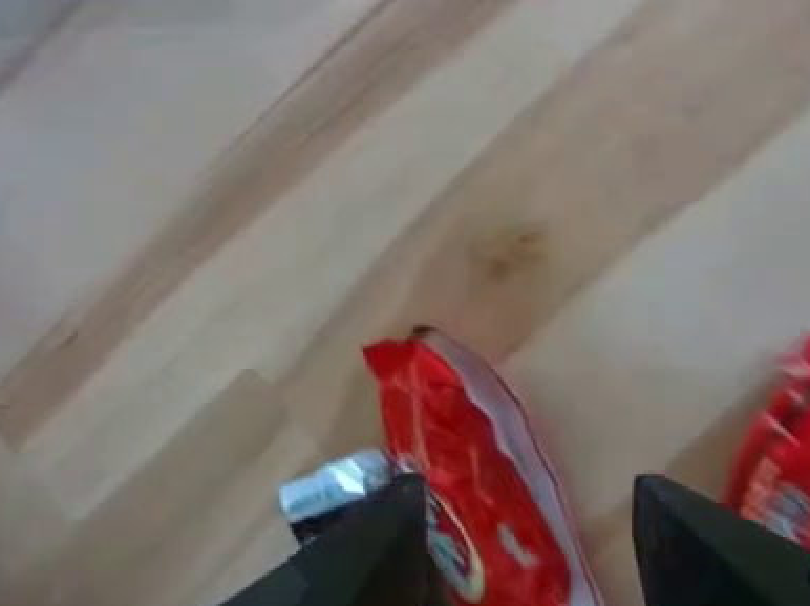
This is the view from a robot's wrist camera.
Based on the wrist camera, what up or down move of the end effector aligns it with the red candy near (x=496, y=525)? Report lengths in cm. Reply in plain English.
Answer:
In the eye-in-hand camera, the up/down gap between the gripper's aim and the red candy near (x=496, y=525) is 2.5 centimetres down.
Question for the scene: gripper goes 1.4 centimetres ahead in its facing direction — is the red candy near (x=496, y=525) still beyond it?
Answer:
Yes
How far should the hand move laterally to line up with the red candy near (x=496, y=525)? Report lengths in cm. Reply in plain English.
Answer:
Taken left-right from the claw, the red candy near (x=496, y=525) is located 0.4 centimetres to the left.
